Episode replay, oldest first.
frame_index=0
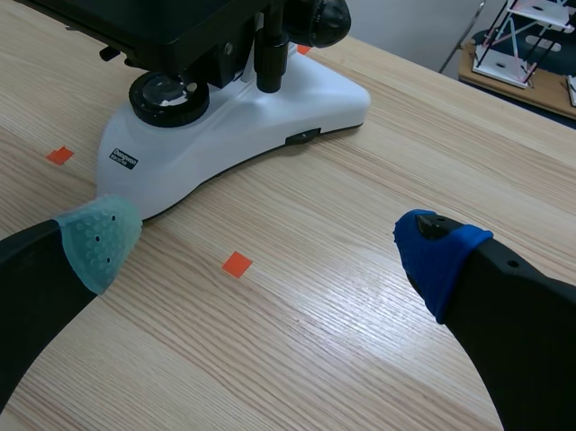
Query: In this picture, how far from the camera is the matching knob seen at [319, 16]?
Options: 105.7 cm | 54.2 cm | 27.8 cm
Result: 27.8 cm
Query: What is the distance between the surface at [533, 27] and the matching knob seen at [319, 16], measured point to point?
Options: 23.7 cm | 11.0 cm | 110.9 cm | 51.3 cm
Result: 110.9 cm
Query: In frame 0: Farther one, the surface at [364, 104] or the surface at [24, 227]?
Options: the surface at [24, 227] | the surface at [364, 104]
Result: the surface at [364, 104]
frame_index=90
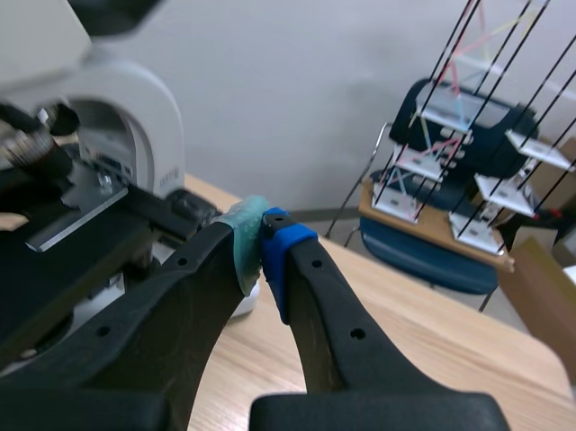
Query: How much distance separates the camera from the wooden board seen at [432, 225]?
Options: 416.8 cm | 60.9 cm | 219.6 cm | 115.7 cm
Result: 115.7 cm
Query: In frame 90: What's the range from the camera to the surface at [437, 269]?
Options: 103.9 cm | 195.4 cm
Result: 103.9 cm
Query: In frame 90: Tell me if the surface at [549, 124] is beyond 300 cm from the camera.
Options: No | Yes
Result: No
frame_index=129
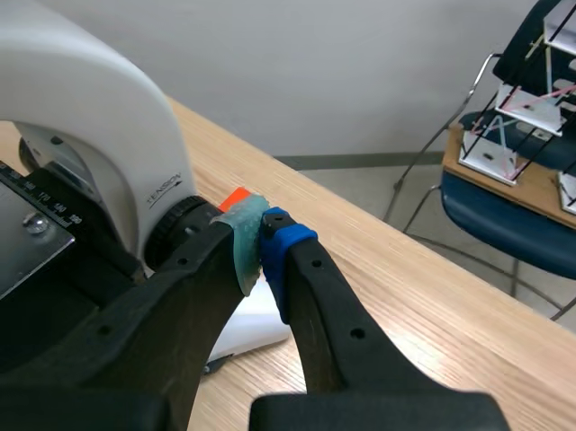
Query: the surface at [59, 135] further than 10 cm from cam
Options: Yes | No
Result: Yes
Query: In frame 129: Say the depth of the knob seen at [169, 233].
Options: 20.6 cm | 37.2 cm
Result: 20.6 cm
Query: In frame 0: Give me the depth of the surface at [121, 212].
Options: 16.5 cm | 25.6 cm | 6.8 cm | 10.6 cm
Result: 10.6 cm
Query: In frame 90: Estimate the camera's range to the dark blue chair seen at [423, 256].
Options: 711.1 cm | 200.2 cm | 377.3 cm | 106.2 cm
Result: 106.2 cm
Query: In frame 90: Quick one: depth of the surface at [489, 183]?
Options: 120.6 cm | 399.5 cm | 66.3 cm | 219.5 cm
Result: 120.6 cm
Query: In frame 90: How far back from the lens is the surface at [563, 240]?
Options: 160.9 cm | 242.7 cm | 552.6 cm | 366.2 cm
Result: 160.9 cm
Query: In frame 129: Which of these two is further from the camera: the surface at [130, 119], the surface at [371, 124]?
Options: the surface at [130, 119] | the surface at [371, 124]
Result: the surface at [371, 124]
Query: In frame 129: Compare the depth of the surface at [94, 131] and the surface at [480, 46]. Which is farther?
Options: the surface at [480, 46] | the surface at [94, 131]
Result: the surface at [480, 46]
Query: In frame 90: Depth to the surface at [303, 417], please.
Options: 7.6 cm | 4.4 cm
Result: 4.4 cm
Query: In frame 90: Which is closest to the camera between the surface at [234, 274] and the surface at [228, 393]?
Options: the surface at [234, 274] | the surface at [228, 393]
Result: the surface at [234, 274]
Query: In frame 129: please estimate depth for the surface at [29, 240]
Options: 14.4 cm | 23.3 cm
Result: 14.4 cm
